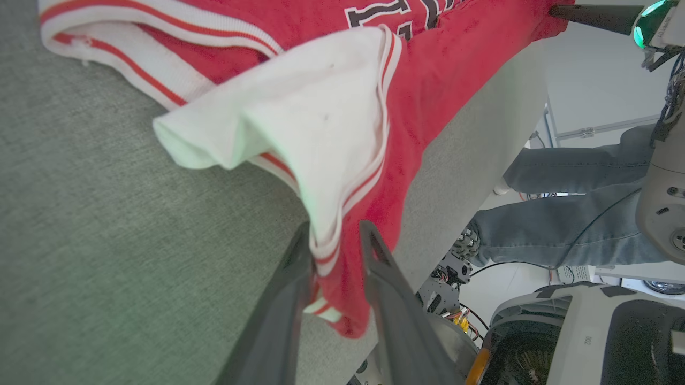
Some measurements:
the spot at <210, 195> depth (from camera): 12 centimeters
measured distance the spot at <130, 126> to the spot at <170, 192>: 3 centimeters
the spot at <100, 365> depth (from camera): 10 centimeters
